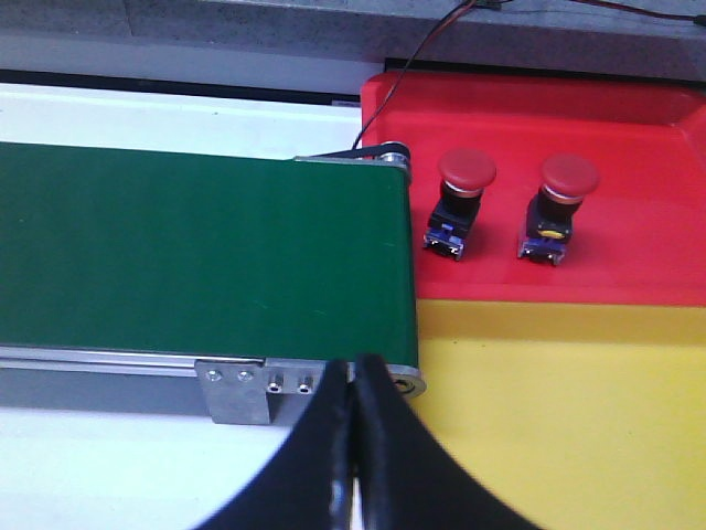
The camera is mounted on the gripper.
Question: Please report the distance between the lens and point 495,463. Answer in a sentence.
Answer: Point 495,463 lies at roughly 307 millimetres from the camera.

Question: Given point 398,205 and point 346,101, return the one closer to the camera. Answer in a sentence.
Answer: Looking at point 398,205 and point 346,101, the camera sits closer to point 398,205.

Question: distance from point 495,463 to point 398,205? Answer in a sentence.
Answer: distance from point 495,463 to point 398,205 is roughly 160 millimetres

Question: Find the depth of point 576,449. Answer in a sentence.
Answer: Point 576,449 sits 314 millimetres from the camera.

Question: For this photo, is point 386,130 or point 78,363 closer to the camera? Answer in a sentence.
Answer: Between point 78,363 and point 386,130, the nearer to the camera turns out to be point 78,363.

